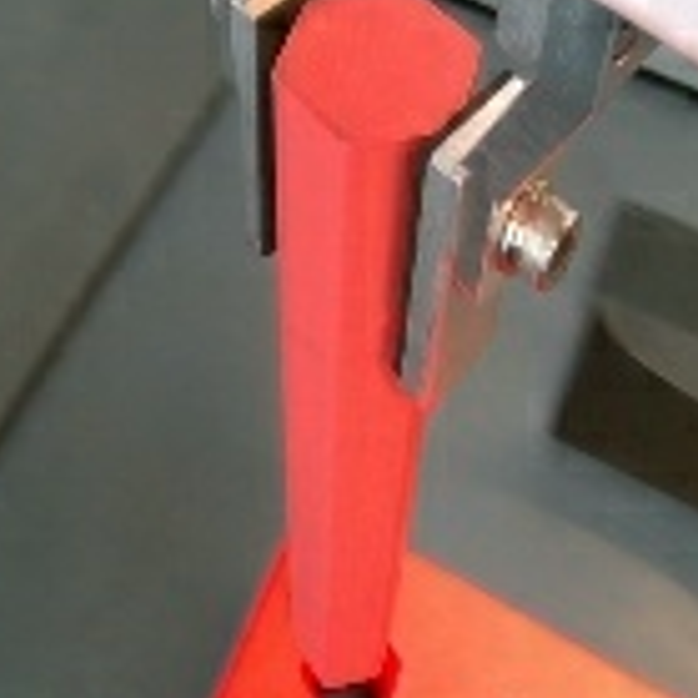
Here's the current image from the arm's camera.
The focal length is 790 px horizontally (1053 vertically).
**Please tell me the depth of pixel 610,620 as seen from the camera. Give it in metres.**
approx. 0.355 m

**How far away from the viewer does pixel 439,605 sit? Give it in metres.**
approx. 0.301 m

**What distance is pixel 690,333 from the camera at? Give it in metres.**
approx. 0.430 m

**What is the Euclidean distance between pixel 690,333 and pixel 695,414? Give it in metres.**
approx. 0.089 m

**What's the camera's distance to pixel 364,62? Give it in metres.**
approx. 0.127 m

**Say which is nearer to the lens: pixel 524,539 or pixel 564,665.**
pixel 564,665

